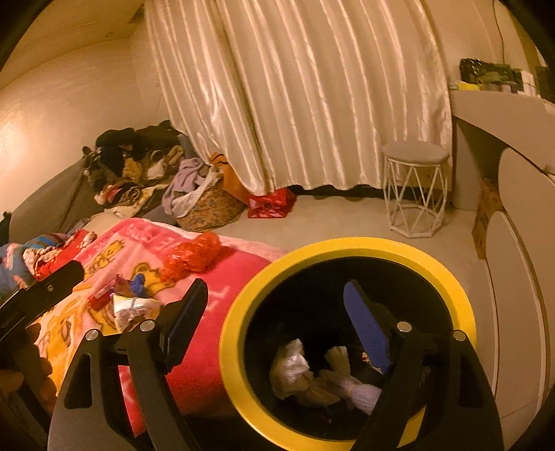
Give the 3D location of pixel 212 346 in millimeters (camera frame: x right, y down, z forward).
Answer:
(-82, 151, 233)

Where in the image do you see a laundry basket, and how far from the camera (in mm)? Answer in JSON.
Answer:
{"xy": [205, 205], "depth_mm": 1470}

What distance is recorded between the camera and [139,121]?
199.9 cm

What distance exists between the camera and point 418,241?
921 millimetres

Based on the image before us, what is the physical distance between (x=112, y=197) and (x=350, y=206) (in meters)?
1.903

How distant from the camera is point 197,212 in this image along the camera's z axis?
148.0 centimetres

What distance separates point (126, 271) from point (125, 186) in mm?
1462

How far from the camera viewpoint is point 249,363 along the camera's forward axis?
198 millimetres

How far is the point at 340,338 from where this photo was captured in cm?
35.7

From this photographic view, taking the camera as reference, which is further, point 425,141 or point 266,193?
point 266,193

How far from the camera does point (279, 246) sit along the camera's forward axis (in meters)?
1.250

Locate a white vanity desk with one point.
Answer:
[500, 132]

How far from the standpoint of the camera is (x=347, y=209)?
4.454ft

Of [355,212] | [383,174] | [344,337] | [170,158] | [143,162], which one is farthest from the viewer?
[170,158]

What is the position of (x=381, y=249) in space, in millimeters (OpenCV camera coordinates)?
(142, 29, 261)

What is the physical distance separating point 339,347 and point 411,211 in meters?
1.078

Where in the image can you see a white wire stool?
(415,194)

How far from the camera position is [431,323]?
0.190 m

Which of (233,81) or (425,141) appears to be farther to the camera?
(233,81)

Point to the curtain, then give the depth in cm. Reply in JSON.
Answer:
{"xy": [302, 94], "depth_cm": 111.9}

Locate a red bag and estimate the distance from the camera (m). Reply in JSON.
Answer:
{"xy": [271, 205], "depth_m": 1.557}

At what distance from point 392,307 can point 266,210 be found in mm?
1364
